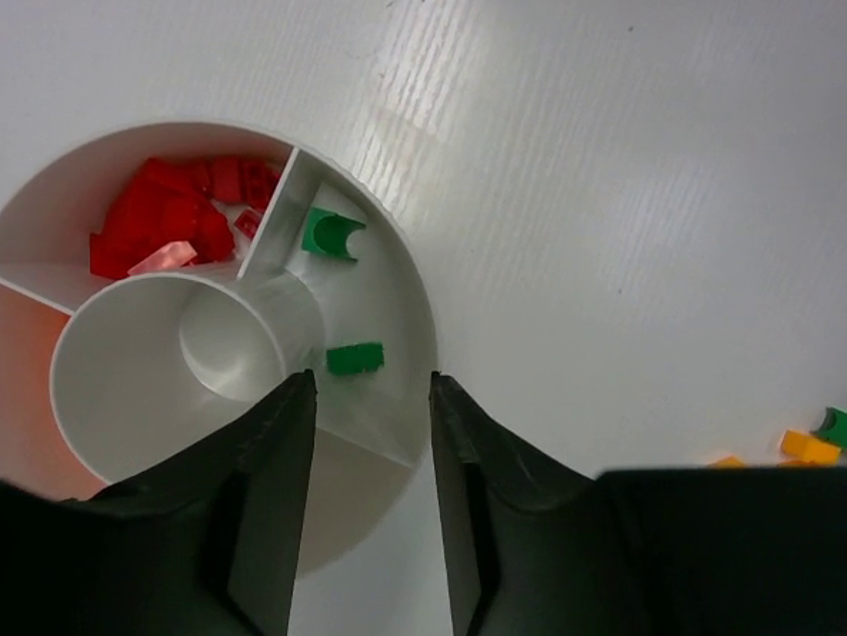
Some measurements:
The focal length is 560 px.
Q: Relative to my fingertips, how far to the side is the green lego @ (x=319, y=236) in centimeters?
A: left: 2.1cm
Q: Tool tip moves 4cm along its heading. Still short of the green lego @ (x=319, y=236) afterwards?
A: yes
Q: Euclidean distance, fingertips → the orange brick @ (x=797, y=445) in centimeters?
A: 23.8cm
